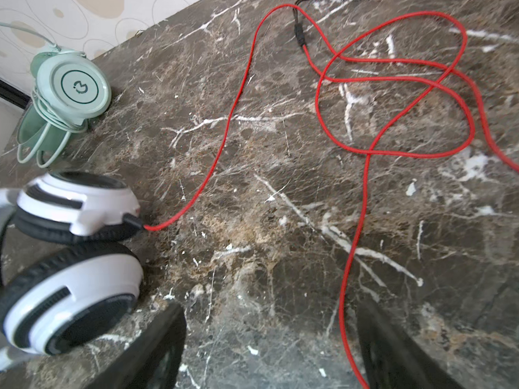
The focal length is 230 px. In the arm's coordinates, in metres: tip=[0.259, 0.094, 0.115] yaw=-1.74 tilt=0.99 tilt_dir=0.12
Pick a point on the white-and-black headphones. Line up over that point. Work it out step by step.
White-and-black headphones: pixel (72, 294)
Spot straight below the gripper: (322, 307)
Error right in the picture: about -0.174 m
Error up in the picture: about 0.010 m
Picture right, in the arm's axes = (cos(yaw), sin(yaw)) = (cos(-1.74), sin(-1.74)) = (-0.168, -0.986)
Picture up, in the arm's axes = (-sin(yaw), cos(yaw)) = (0.986, -0.168)
Move = error right * picture right + error up * picture up = -0.174 * (-0.168, -0.986) + 0.010 * (0.986, -0.168) = (0.039, 0.170) m
Target = tip + move = (0.259, 0.094) + (0.039, 0.170) = (0.298, 0.264) m
Distance to move = sqrt(0.039^2 + 0.170^2) = 0.174 m
Lined up before the move (within 0.02 m)? 0.174 >= 0.02, so no
